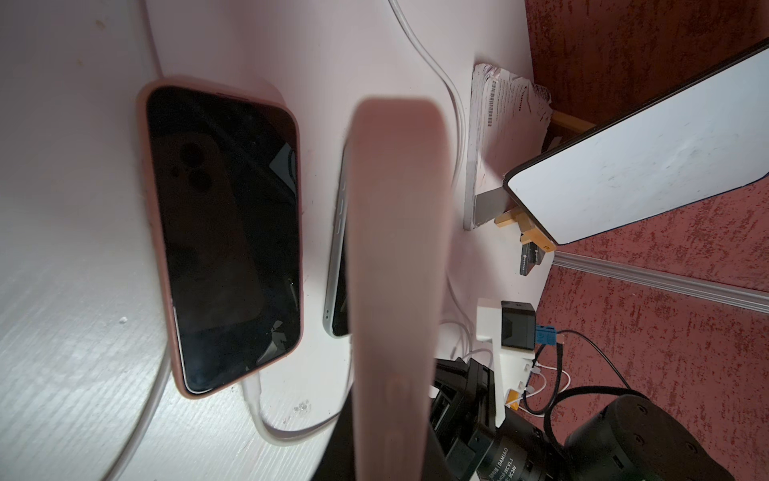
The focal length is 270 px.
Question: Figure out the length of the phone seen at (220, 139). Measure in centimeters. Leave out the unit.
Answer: 14.9

